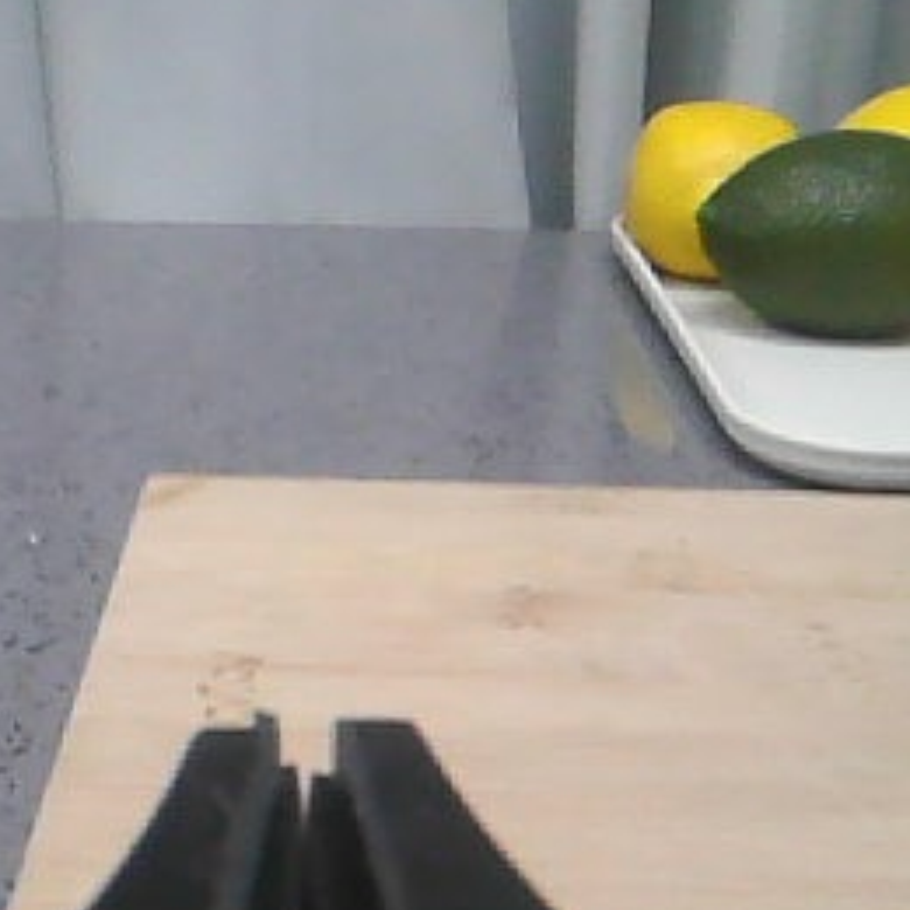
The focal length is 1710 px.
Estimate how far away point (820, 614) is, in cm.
33.3
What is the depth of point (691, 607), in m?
0.334
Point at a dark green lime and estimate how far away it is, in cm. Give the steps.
Location: (848, 232)
Endpoints: (845, 131), (845, 337)
Size in pixels = 337 - 131 = 206 px
Real size ≈ 6.4 cm
Distance = focal length * real size / size in pixels = 1710 * 6.4 / 206 = 53.1 cm
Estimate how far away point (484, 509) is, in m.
0.376
